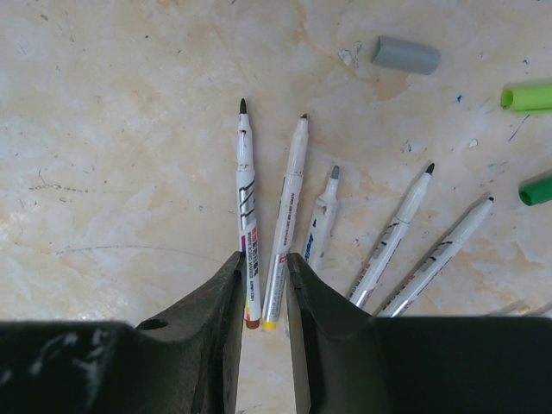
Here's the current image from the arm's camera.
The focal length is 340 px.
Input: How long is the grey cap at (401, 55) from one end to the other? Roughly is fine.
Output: 3 cm
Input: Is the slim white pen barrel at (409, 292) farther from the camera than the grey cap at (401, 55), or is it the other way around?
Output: the slim white pen barrel
